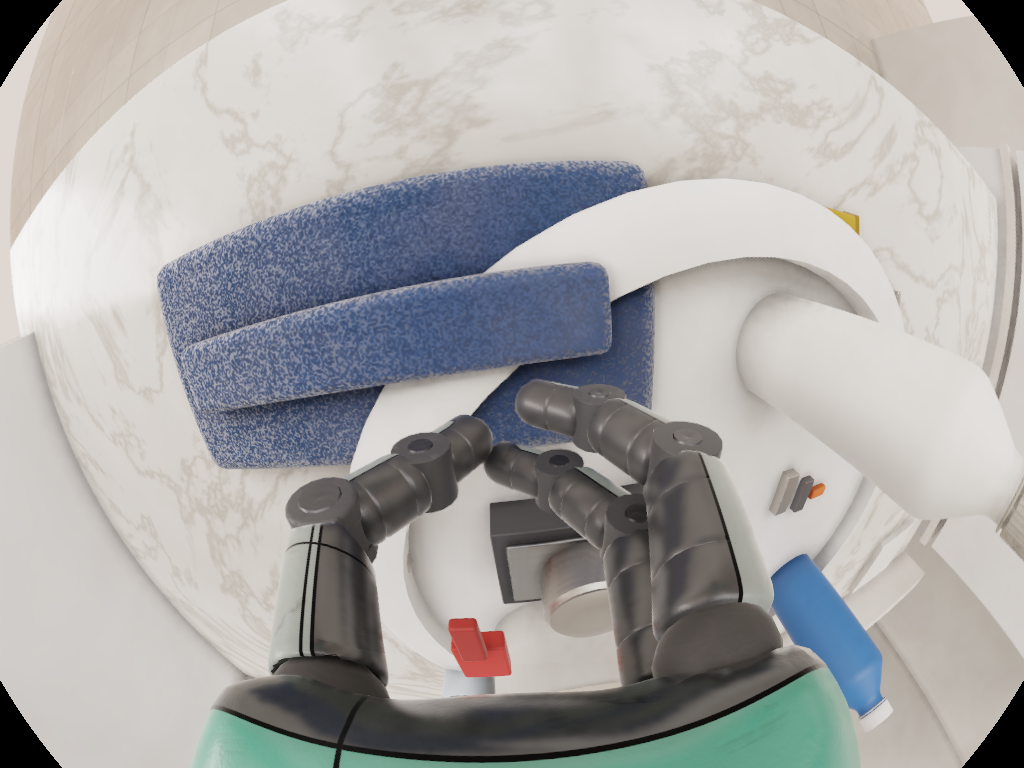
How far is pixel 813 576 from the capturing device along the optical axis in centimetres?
30.7

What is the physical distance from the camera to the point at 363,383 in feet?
0.596

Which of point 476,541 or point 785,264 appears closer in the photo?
point 785,264

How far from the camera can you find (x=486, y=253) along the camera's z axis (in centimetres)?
18.1

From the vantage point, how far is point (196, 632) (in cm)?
40.3

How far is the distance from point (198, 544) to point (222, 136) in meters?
0.456

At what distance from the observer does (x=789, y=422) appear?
25.7 centimetres

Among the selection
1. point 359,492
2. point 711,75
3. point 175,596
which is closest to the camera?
point 359,492

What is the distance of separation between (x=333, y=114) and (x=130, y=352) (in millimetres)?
302

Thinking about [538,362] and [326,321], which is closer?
[326,321]

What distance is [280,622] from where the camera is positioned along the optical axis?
0.043 m

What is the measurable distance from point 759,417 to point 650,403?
0.121 m

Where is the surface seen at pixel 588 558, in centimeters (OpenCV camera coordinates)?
(5.1, 11.6, 21.3)

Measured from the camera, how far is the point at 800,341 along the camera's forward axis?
6.45 inches

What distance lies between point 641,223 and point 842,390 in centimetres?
14.2

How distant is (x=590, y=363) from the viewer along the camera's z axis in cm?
20.8

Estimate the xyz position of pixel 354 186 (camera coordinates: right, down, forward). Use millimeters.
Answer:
(-99, -125, 186)

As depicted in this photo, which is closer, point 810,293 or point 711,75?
point 711,75

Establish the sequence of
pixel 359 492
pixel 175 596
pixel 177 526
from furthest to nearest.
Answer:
pixel 175 596 > pixel 177 526 > pixel 359 492

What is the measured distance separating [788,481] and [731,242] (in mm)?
250

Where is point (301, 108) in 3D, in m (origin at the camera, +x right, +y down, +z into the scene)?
(-0.142, -0.186, 0.159)

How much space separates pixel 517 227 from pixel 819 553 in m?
0.606

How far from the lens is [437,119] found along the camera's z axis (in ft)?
0.572
